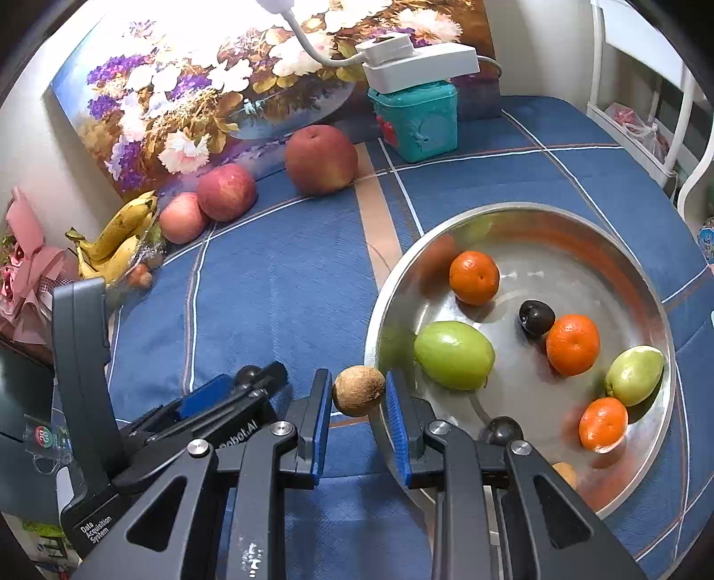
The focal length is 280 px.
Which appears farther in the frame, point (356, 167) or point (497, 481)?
point (356, 167)

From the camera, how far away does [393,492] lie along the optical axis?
143mm

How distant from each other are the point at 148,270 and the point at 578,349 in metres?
0.464

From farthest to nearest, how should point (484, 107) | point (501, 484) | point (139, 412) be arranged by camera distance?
point (484, 107) > point (139, 412) > point (501, 484)

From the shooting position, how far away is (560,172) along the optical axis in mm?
211

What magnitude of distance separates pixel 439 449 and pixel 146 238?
0.397m

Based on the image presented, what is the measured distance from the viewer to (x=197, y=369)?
0.732 feet

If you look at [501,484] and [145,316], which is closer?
[501,484]

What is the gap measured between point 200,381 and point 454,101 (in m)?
0.367

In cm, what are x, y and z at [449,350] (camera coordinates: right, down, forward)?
(5.2, 2.5, 14.4)

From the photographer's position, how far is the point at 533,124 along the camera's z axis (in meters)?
0.255

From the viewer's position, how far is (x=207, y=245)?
0.968 feet

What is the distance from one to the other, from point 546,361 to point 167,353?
13.70 inches

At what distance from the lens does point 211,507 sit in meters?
0.050

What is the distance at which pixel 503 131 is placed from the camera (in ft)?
0.850

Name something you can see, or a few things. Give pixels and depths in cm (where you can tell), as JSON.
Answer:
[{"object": "teal box", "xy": [417, 120], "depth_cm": 21.7}, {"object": "flower painting", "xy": [214, 89]}, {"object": "dark plum", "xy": [537, 316], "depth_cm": 14.8}, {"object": "small round brown fruit", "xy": [358, 391], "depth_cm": 11.7}, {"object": "round metal tray", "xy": [643, 285]}]

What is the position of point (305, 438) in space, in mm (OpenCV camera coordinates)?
(-15, 39, 74)

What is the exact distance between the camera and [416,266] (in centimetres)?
17.8
